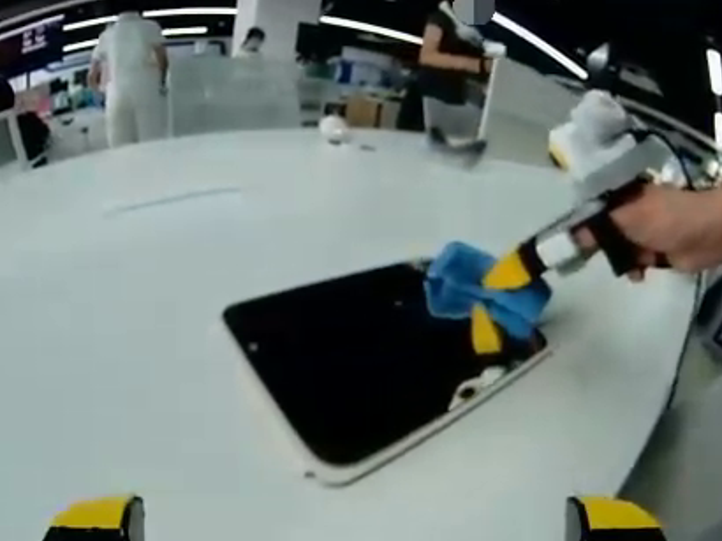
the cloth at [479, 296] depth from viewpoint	337 mm
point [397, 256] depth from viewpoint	405 mm
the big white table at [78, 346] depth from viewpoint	219 mm
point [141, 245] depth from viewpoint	362 mm
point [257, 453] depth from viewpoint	176 mm
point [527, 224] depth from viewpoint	602 mm
